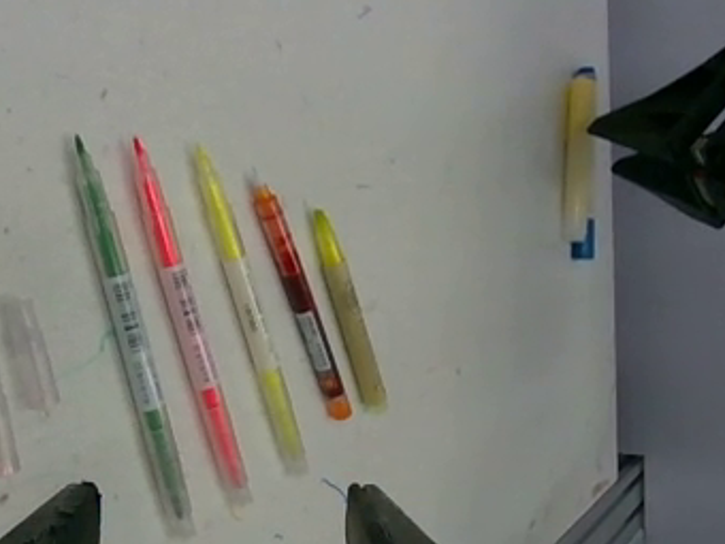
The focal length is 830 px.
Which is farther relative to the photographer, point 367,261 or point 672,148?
point 672,148

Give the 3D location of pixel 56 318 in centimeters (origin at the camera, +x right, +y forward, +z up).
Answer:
(-9.6, 25.4, -1.5)

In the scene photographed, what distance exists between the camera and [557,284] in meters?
0.63

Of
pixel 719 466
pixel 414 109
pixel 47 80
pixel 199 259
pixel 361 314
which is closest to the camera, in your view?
pixel 47 80

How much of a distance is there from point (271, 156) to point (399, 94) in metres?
0.11

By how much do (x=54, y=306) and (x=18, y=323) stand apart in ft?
0.05

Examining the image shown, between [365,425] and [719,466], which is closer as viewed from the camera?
[365,425]

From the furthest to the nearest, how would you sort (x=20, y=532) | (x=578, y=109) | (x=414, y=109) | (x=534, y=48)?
(x=578, y=109) → (x=534, y=48) → (x=414, y=109) → (x=20, y=532)

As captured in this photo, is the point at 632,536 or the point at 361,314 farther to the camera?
the point at 632,536

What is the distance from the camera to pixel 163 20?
11.73 inches

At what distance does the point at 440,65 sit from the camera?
478mm

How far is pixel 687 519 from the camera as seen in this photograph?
0.79 metres

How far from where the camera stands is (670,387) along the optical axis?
0.78 metres

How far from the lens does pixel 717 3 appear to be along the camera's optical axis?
2.393 feet

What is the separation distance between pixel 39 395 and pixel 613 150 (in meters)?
0.61

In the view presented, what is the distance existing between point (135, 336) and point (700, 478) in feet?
2.16

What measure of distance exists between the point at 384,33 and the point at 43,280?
0.784 feet

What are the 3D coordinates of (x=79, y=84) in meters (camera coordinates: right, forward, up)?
(-0.091, 0.266, 0.060)

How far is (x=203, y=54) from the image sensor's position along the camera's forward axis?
31.5 cm

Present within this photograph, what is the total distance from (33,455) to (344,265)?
0.17 metres

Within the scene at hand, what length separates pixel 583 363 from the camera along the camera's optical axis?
0.68m

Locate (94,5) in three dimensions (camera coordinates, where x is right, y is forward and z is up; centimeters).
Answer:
(-8.7, 27.2, 8.6)

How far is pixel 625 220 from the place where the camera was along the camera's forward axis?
0.78 meters
